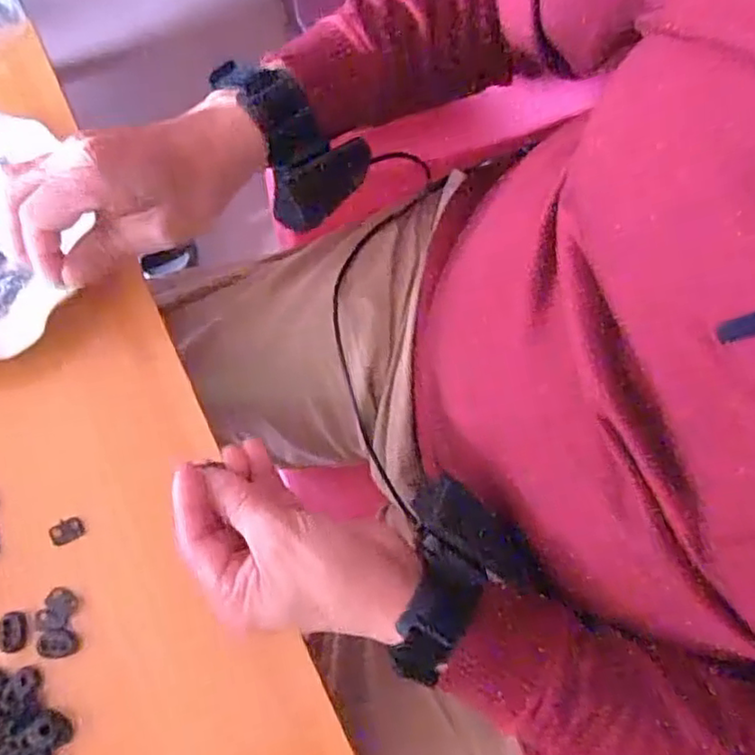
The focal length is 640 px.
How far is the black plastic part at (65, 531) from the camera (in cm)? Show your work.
Edges: (50, 538), (84, 523)
True span ≈ 2.2 cm
Span in pixels = √((84 - 50)² + (538 - 523)²) = 37 px
Depth = focal length × true span / span in pixels = 640 × 2.2 / 37 = 38.1 cm
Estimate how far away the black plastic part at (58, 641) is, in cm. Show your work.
Edges: (36, 643), (80, 643)
True span ≈ 2.6 cm
Span in pixels = 80 - 36 = 44 px
Depth = focal length × true span / span in pixels = 640 × 2.6 / 44 = 37.8 cm
